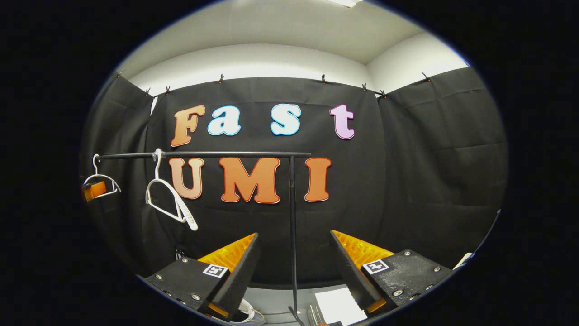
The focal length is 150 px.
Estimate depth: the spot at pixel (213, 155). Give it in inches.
14.6 in
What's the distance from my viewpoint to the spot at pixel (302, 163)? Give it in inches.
37.4 in
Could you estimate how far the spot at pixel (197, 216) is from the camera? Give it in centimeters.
85.7 cm
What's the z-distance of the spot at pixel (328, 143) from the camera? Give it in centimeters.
97.6 cm
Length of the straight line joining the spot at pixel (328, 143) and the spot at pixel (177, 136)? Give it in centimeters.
117.0 cm
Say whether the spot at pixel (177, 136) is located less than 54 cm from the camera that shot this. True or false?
False
